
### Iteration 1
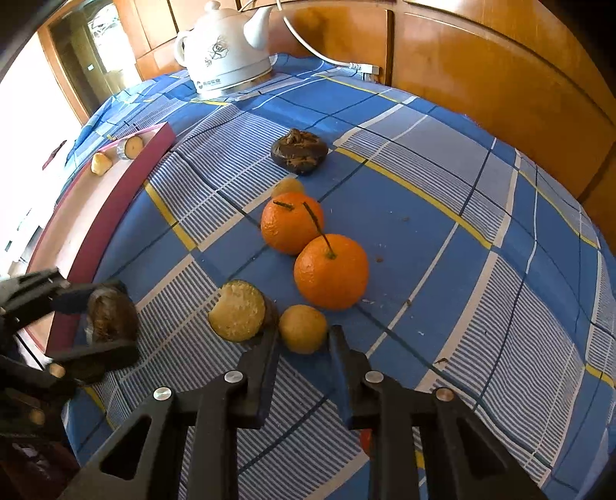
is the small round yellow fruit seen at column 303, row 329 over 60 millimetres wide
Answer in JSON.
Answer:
{"estimate": false}

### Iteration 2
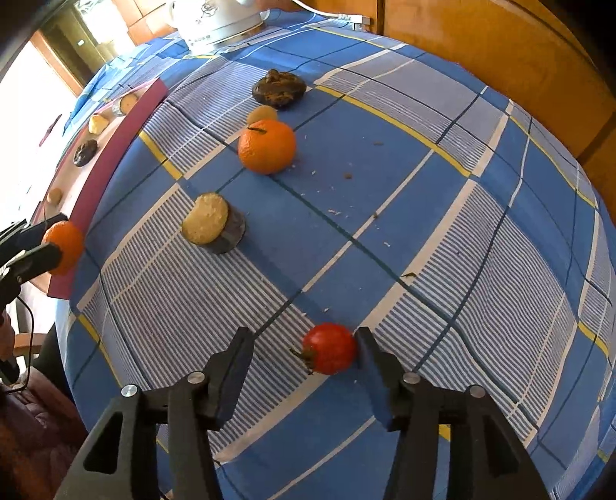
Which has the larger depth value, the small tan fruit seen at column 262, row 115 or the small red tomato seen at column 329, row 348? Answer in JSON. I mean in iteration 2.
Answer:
{"estimate": "small tan fruit"}
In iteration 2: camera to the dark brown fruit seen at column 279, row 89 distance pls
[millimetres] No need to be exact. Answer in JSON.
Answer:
{"estimate_mm": 160}
